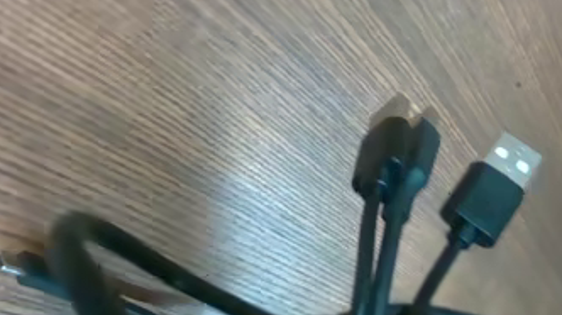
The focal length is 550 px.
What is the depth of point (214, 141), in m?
0.195
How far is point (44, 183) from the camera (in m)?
0.159
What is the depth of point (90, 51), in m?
0.157
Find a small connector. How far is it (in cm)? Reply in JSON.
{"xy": [481, 205], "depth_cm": 15.1}
